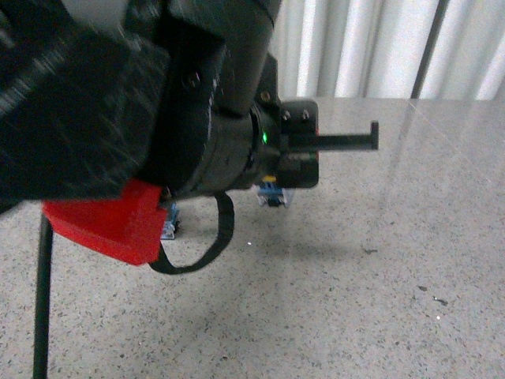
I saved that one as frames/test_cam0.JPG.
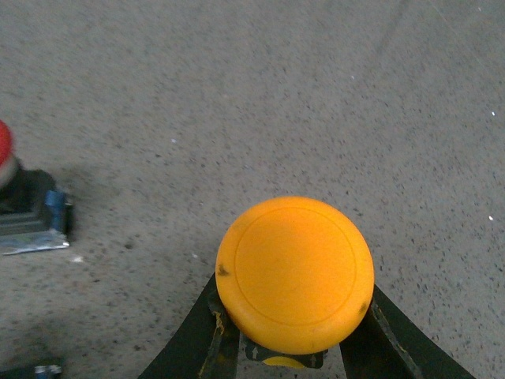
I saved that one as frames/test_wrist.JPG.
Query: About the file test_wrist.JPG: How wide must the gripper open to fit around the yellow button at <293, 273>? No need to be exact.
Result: 4cm
